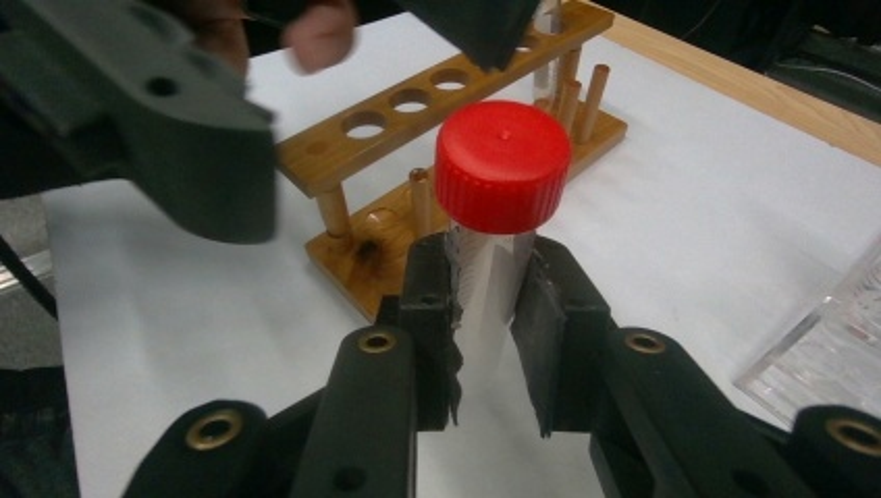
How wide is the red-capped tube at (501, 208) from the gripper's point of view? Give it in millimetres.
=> 17 millimetres.
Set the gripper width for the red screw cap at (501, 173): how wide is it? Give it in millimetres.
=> 17 millimetres.
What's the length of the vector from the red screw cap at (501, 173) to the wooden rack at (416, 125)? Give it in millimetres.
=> 176 millimetres.
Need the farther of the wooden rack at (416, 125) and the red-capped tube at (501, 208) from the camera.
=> The wooden rack.
